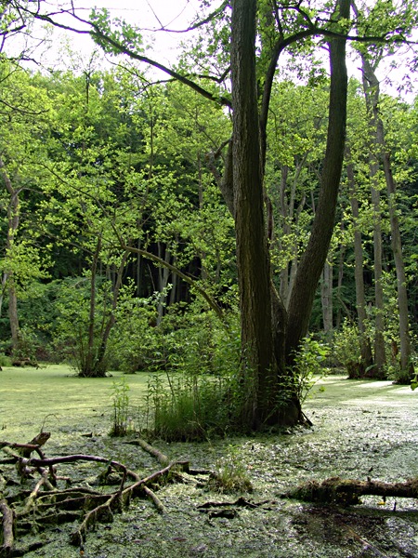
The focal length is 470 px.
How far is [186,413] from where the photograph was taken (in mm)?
3520

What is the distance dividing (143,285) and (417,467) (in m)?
23.5

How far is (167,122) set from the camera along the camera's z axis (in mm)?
9695

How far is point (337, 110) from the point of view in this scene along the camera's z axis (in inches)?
168

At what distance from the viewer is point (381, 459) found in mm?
2818

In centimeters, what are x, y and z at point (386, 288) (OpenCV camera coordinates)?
(460, 25, 1220)

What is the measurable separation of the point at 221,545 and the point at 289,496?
2.03 feet

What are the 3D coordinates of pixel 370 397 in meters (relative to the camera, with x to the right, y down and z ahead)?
(2.34, 1.72, 6.86)

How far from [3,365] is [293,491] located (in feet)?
37.3

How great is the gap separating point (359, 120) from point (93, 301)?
7.80 metres

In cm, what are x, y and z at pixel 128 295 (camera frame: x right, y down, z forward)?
(-171, 35, 1008)

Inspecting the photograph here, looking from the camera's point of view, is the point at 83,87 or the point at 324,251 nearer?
the point at 324,251

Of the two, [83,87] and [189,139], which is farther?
[189,139]

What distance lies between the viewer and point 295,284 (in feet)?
14.1

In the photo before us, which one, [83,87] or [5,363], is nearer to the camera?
[83,87]

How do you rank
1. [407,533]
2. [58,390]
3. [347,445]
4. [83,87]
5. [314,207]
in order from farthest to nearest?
[314,207] → [83,87] → [58,390] → [347,445] → [407,533]

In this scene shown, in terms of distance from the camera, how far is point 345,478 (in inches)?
93.0

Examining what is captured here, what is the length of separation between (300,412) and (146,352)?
5517mm

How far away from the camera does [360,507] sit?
2014 millimetres

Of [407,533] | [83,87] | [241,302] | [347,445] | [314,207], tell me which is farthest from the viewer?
[314,207]

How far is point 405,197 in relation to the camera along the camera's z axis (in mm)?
10469

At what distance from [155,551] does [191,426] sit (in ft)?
6.26

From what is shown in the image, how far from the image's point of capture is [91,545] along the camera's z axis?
1592 mm
